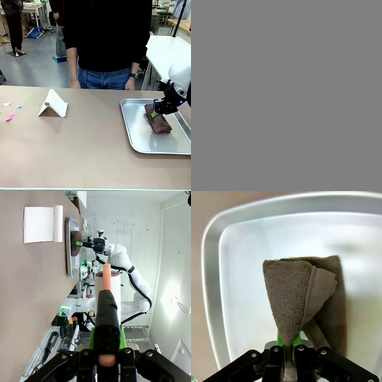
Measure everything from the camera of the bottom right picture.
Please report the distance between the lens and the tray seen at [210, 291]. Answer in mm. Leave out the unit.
210
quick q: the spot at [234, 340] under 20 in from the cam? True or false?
true
